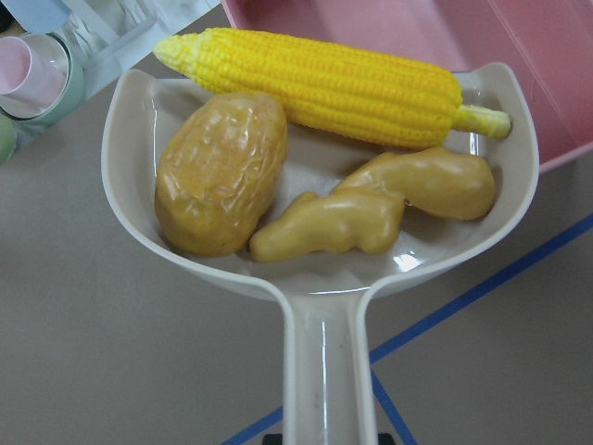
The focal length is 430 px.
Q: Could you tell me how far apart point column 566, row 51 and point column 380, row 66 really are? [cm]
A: Straight line: 24.4 cm.
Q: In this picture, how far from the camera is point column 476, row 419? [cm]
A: Point column 476, row 419 sits about 36.0 cm away.
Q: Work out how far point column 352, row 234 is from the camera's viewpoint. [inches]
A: Maybe 7.6 in.
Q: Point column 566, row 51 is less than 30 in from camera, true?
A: Yes
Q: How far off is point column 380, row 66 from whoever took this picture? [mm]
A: I'd estimate 201 mm.
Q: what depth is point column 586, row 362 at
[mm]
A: It's 345 mm away.
